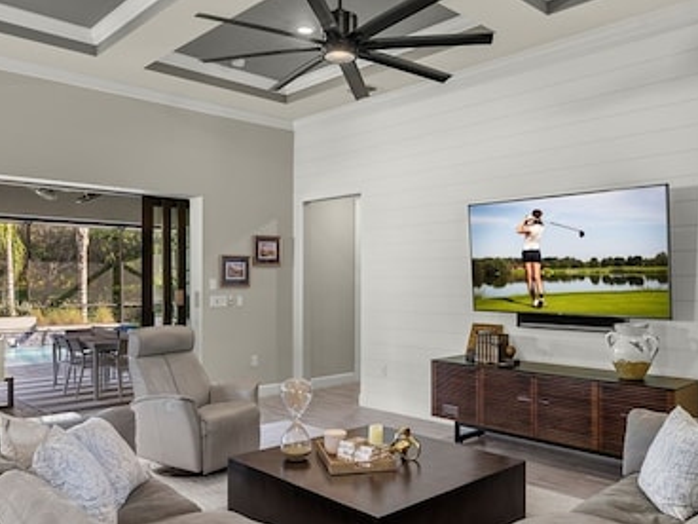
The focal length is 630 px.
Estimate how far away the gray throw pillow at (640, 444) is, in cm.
299.4
